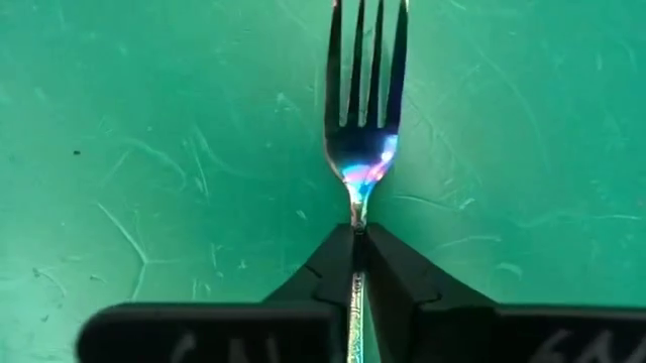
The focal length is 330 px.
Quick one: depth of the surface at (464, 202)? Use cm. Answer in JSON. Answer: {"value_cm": 9.3}
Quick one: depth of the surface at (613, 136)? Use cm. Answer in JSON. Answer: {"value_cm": 8.9}
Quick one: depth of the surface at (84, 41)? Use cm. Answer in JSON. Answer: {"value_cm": 9.2}
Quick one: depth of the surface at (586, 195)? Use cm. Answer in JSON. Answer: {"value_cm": 9.1}
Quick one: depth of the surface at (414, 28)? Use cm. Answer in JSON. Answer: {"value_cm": 8.8}
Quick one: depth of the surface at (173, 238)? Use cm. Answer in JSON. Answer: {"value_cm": 9.9}
